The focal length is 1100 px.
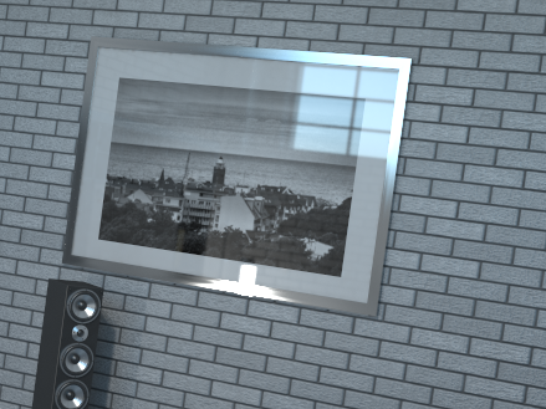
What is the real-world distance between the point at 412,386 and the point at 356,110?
1.10 m

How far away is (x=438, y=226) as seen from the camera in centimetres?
421

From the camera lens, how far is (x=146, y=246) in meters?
4.74

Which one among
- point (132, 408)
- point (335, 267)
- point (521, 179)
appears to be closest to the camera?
point (521, 179)

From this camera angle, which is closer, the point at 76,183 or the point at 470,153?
the point at 470,153

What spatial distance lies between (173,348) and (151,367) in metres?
0.14

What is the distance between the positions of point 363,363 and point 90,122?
1635 millimetres

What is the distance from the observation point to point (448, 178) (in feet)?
13.8

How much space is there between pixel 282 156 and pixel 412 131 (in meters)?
0.55

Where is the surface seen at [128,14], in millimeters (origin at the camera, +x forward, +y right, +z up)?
(4868, -627, 827)

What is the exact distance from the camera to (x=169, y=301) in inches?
185

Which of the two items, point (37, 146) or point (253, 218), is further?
point (37, 146)

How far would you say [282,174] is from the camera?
14.7ft

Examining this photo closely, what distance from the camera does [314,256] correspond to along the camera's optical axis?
14.5 ft

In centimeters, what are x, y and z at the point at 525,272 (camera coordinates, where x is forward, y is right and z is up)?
(406, 94, -25)

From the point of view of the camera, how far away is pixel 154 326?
4.71 meters

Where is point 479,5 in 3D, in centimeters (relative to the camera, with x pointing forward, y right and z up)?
(421, 79, 75)

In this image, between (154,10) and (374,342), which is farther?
(154,10)

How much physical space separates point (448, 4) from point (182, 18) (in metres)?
1.17

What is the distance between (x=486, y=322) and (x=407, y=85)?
965 mm

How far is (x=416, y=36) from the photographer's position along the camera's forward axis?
430 cm

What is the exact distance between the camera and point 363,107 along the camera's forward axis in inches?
172

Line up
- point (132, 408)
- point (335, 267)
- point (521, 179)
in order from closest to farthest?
point (521, 179) < point (335, 267) < point (132, 408)
